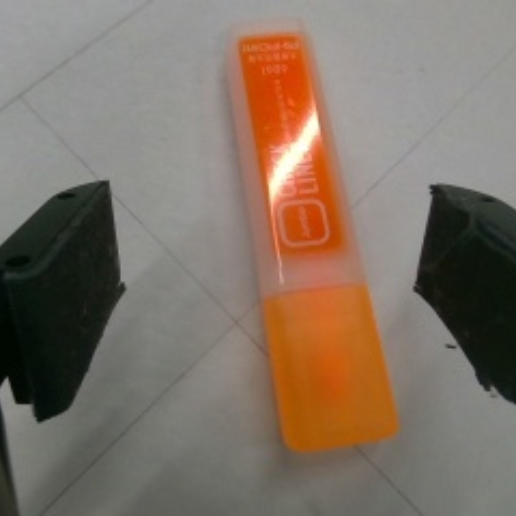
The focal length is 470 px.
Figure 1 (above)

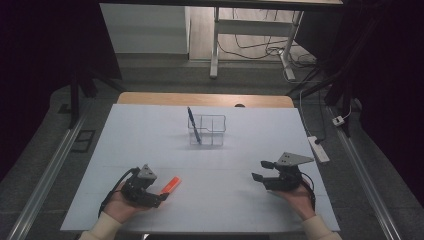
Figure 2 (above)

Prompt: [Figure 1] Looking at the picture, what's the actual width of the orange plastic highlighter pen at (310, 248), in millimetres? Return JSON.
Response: {"result_mm": 23}

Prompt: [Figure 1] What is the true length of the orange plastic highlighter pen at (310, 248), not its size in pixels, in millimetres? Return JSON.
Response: {"result_mm": 111}

